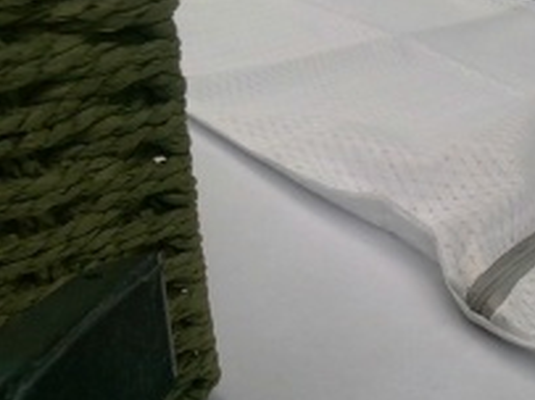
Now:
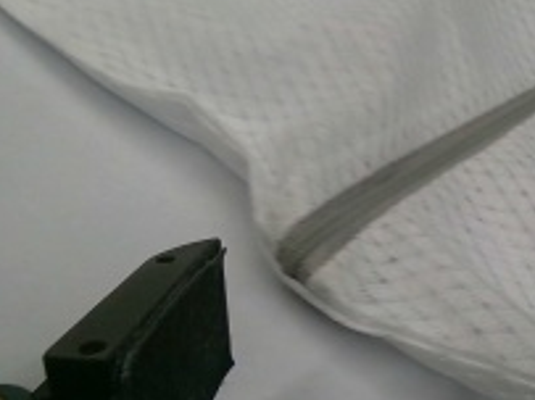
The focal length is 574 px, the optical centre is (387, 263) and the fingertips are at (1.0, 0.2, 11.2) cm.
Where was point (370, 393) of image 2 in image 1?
out of view
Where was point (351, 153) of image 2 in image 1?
[502, 231]
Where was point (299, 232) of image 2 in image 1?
[481, 283]
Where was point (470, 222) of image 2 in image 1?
out of view
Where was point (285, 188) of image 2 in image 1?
[468, 253]
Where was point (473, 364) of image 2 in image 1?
out of view
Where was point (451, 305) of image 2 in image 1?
out of view
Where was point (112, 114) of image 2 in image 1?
[324, 211]
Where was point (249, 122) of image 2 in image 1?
[419, 213]
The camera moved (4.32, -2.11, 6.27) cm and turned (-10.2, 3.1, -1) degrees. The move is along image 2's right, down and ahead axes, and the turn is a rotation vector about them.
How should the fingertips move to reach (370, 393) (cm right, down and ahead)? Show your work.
In image 1: out of view, so can't triangulate
Depth by eye ~ 12.9 cm
Right of the camera = (x - centre x) * depth / focal length = (370 - 387) * 12.9 / 574 = -0.4 cm
Down from the camera = (y - centre y) * depth / focal length = (393 - 263) * 12.9 / 574 = 2.9 cm
From the fingertips = (right, down, depth) - fingertips = (-0.4, 2.9, 12.9) - (1.0, 0.2, 11.2) = (-1.4, 2.7, 1.7) cm
Is that point where the fingertips would close? no
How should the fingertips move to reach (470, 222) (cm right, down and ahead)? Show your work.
In image 1: out of view, so can't triangulate
Depth by eye ~ 16.9 cm
Right of the camera = (x - centre x) * depth / focal length = (470 - 387) * 16.9 / 574 = 2.4 cm
Down from the camera = (y - centre y) * depth / focal length = (222 - 263) * 16.9 / 574 = -1.2 cm
From the fingertips = (right, down, depth) - fingertips = (2.4, -1.2, 16.9) - (1.0, 0.2, 11.2) = (1.4, -1.4, 5.7) cm
Is that point where the fingertips would close? no
